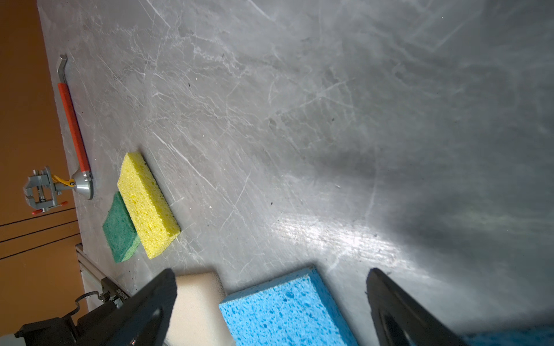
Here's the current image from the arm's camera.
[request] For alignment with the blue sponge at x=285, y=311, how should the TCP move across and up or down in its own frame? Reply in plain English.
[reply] The sideways and vertical offset from the gripper's axis to the blue sponge at x=285, y=311 is 1.1 cm right and 7.7 cm down.
